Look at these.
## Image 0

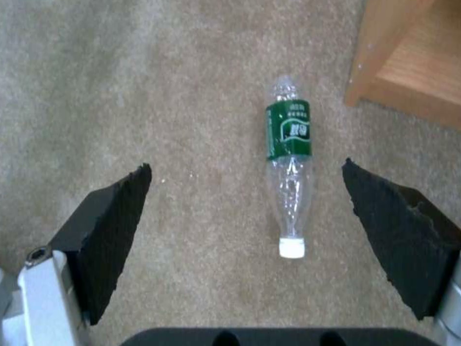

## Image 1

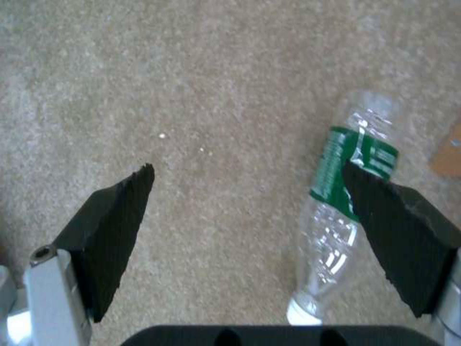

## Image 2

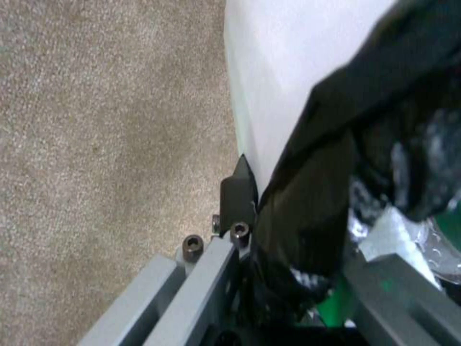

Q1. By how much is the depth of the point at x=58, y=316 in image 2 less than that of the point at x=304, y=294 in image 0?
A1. 8.3cm

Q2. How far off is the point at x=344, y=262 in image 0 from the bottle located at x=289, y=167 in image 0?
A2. 13.4cm

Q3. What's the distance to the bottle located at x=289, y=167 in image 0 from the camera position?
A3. 30.9cm

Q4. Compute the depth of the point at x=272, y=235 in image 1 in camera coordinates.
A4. 26.5cm

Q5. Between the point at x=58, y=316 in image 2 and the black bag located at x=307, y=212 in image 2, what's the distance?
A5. 30.7cm

